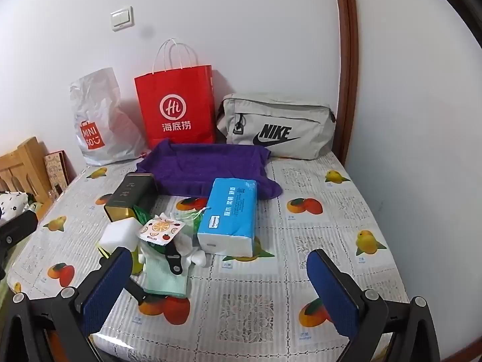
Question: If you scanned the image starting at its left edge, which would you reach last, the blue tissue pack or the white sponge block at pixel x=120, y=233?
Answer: The blue tissue pack.

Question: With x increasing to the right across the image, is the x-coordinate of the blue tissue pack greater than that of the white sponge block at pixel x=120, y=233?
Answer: Yes.

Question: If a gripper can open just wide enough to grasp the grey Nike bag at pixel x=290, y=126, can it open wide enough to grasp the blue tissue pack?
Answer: Yes.

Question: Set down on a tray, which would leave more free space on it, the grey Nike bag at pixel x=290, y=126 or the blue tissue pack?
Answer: The blue tissue pack.

